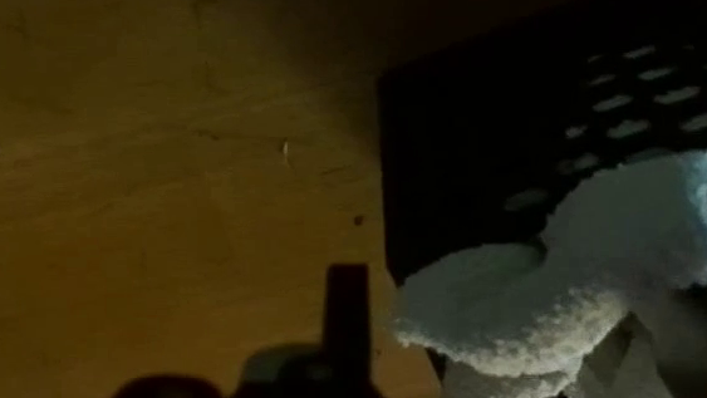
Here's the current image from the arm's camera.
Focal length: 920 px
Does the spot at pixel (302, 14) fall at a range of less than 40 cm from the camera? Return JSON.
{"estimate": true}
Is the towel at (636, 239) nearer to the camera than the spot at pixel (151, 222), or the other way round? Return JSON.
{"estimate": "towel at (636, 239)"}
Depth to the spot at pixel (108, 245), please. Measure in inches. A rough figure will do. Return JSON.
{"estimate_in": 15}
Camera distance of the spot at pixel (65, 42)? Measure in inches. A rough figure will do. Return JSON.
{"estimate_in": 13}
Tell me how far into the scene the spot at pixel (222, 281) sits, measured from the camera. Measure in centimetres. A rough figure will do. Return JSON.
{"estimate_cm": 38}
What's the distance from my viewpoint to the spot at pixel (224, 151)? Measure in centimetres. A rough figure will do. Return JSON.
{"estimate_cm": 35}
